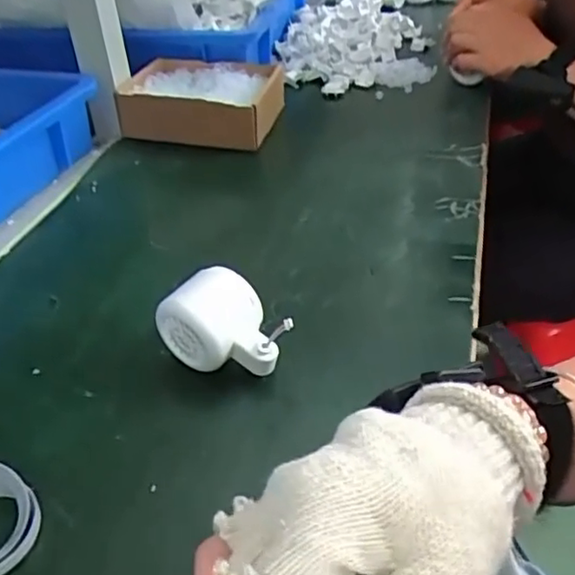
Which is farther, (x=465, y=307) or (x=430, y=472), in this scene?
(x=465, y=307)

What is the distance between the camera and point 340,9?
1.027 meters

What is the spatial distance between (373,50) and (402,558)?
2.741 ft

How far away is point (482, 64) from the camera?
0.785 meters

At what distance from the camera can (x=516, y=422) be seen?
0.780 feet

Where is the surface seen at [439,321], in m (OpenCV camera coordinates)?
(0.113, 0.025, 0.457)

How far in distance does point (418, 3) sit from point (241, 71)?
23.29 inches

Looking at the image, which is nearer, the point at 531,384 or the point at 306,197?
the point at 531,384

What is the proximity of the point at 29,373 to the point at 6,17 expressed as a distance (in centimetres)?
63.3

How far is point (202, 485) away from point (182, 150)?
1.448ft

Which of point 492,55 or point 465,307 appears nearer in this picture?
point 465,307

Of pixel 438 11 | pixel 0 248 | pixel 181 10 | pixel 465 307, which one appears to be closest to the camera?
pixel 465 307

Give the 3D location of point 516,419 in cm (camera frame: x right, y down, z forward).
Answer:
(8.9, 5.1, 23.9)

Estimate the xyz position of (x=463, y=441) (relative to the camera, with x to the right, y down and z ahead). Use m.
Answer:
(0.066, 0.058, 0.232)

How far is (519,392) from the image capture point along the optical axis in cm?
26.2

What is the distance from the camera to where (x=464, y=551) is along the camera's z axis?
0.205 metres

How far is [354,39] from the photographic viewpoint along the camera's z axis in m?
0.925

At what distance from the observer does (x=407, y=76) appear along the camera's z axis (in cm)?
84.5

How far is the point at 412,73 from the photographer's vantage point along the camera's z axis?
84.9 cm

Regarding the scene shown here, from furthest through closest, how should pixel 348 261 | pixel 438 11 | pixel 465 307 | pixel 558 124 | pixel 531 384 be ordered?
pixel 438 11 > pixel 558 124 > pixel 348 261 > pixel 465 307 > pixel 531 384

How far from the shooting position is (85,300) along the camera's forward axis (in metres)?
0.510

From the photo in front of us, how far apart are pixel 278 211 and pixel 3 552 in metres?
0.360

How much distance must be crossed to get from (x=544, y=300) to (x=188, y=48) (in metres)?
0.580
